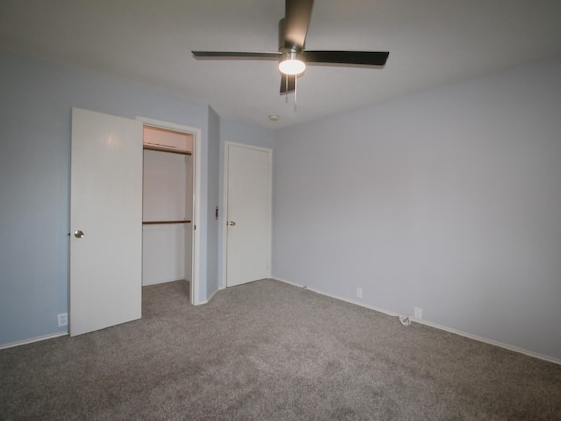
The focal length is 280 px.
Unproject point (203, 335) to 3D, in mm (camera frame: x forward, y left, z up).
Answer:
(2682, 740, -1208)

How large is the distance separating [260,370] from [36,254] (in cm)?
222

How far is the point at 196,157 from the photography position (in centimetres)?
344

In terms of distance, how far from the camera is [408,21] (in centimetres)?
186

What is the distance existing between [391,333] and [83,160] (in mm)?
3419

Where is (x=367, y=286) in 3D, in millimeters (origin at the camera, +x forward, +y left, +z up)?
(3453, -1090, -953)

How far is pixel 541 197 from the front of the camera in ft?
7.51

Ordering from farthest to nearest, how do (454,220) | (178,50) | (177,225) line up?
(177,225) → (454,220) → (178,50)

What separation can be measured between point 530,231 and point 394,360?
1604 mm

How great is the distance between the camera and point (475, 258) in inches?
103

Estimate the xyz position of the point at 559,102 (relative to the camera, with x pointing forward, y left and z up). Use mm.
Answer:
(2222, -2279, 884)

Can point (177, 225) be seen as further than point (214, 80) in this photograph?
Yes

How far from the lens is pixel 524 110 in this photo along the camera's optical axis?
2.37 meters

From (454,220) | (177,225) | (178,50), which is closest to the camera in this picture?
(178,50)

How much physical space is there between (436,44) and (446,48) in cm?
12

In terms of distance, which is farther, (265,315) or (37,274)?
(265,315)

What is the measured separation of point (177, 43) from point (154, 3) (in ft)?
1.45

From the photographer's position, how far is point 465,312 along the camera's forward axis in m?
2.67

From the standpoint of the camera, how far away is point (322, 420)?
1637mm

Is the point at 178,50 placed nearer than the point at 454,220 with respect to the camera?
Yes

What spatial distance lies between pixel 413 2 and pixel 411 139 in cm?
159

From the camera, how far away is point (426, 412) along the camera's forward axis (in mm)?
1700

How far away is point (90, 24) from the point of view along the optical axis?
6.54ft
